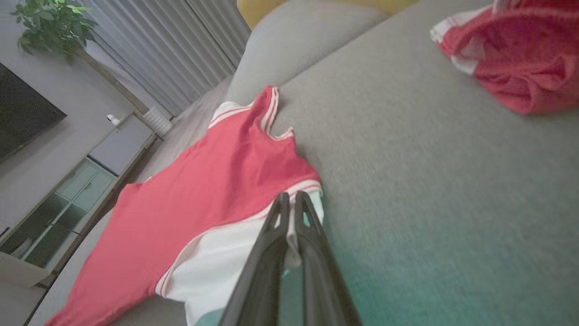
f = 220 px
So how far away from us is the surface at <509, 144> in this picture?
[1] 128 millimetres
[2] 181 millimetres

1

Estimate, in the real 3D scene, the distance from the surface at <518, 104> to the surface at <419, 74>.
[1] 255 millimetres
[2] 152 millimetres
[3] 90 millimetres

3

Find the depth of the surface at <289, 112>.
[1] 546 millimetres
[2] 161 millimetres
[3] 1005 millimetres
[4] 297 millimetres

4

